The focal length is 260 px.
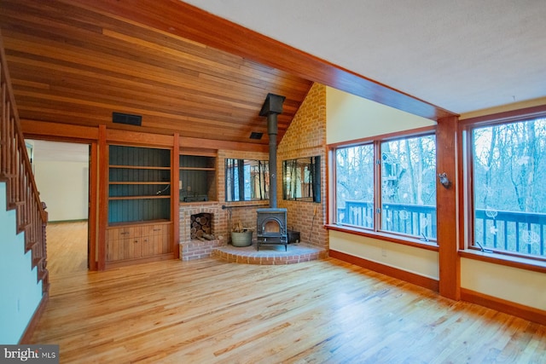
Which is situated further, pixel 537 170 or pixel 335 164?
pixel 335 164

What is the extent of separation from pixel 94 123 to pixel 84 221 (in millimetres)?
7140

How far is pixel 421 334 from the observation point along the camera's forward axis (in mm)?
2408

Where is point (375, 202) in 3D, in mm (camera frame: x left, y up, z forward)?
(-1703, -339, 4285)

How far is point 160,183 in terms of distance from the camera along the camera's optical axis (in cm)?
501

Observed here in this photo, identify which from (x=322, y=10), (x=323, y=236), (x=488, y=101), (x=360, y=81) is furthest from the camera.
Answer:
(x=323, y=236)

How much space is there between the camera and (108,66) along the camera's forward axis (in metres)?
3.50

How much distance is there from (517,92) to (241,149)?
14.8 ft

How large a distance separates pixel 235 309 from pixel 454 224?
2811mm

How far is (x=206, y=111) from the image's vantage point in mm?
4738

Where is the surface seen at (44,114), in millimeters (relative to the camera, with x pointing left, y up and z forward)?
(3413, 1008, 3869)

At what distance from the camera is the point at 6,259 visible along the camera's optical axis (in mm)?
1908

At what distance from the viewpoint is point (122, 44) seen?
3.29 m

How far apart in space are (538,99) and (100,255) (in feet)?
20.3

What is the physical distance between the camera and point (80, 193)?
31.6 ft

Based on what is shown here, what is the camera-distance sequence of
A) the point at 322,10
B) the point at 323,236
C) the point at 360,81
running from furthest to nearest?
the point at 323,236 → the point at 360,81 → the point at 322,10

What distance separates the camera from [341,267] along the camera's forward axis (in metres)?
4.36

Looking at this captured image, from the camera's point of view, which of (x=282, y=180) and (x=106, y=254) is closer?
(x=106, y=254)

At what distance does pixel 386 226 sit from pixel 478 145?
1693 millimetres

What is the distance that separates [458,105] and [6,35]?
5.04 metres

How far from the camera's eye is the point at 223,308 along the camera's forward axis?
117 inches

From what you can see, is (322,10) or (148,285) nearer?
(322,10)

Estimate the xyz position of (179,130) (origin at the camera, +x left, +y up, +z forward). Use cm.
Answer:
(180, 99, 499)
